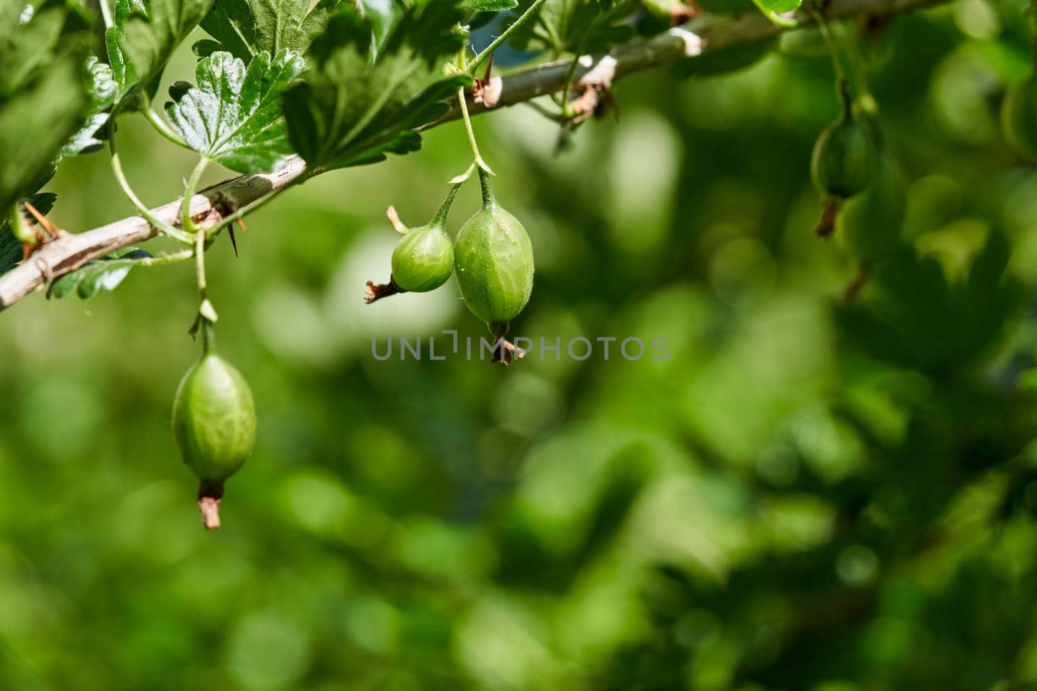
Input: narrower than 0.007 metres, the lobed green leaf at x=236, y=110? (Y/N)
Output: N
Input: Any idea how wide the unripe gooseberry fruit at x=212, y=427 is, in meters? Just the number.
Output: 0.009
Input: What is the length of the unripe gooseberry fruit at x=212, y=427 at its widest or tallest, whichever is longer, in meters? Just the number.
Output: 0.019
